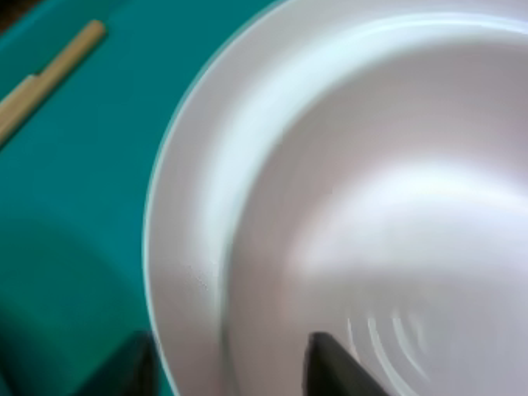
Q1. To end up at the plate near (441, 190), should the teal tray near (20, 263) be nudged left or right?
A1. Right

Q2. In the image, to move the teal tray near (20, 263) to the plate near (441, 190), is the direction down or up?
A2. Up

